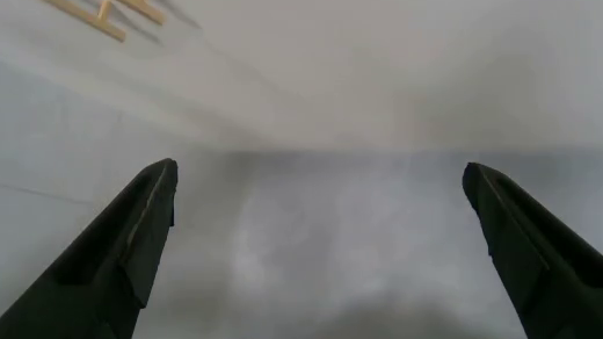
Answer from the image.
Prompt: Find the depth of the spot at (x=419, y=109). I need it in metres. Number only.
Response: 0.46

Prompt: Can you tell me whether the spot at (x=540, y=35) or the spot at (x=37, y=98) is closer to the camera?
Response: spot at (x=540, y=35)

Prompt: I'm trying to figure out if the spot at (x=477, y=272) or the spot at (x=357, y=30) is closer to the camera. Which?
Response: spot at (x=357, y=30)

